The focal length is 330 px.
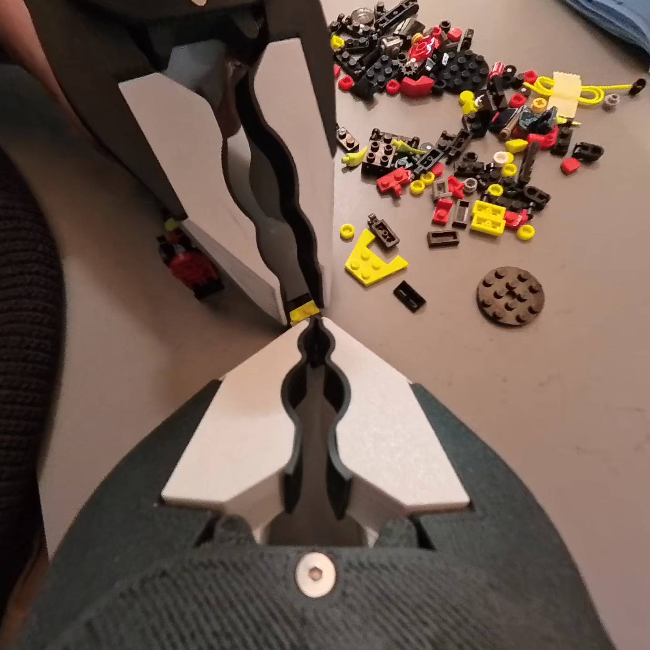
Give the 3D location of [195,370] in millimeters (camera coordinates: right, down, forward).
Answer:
(-68, 24, 165)

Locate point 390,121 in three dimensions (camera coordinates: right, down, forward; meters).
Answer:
(0.040, -0.125, 0.215)

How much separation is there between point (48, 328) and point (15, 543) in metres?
0.105

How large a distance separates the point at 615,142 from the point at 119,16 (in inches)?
9.82

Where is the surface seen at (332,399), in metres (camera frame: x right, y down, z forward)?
(0.002, 0.026, 0.109)

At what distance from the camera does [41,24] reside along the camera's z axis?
0.303 ft

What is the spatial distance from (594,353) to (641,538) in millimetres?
81

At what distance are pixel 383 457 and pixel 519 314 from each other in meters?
0.130

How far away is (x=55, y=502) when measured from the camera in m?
0.145

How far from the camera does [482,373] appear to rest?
16.0cm

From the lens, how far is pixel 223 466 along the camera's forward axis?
0.222 feet

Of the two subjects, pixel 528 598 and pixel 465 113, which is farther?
pixel 465 113

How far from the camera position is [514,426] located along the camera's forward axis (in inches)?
5.97

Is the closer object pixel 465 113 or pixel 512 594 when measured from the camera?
pixel 512 594

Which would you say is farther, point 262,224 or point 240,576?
point 262,224

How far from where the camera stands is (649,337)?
163 millimetres

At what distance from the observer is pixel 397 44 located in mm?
225

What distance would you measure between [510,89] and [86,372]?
0.986ft

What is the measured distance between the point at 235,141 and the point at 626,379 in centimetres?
25.1

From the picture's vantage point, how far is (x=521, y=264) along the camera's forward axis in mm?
179

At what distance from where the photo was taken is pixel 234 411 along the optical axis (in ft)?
0.270
